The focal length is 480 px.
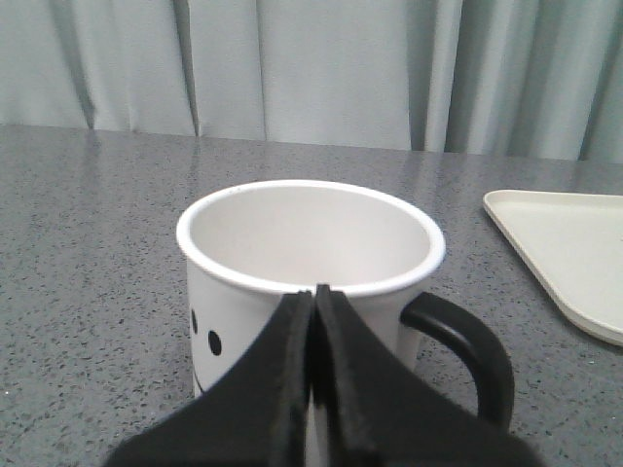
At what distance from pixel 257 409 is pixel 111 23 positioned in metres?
0.62

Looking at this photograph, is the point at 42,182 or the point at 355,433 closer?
the point at 355,433

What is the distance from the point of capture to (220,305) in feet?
0.47

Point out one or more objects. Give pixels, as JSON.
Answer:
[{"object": "mug", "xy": [310, 282]}]

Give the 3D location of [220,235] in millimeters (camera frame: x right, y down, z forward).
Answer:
(-38, 10, 196)

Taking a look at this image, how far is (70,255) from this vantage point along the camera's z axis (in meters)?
0.32

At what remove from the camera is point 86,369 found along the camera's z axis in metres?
0.22

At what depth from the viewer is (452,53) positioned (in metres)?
0.58

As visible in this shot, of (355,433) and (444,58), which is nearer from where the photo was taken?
(355,433)

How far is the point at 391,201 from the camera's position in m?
0.20

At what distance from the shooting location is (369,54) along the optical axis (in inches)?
22.71

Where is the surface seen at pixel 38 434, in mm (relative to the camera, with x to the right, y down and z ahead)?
(-108, 88, 189)

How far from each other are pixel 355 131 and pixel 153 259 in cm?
36.1

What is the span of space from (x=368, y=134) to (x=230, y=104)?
180mm

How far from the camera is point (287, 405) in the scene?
0.07 meters

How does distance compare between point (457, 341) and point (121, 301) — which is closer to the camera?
point (457, 341)

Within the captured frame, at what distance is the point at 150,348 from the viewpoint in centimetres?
23.8

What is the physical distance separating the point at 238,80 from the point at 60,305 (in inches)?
15.28
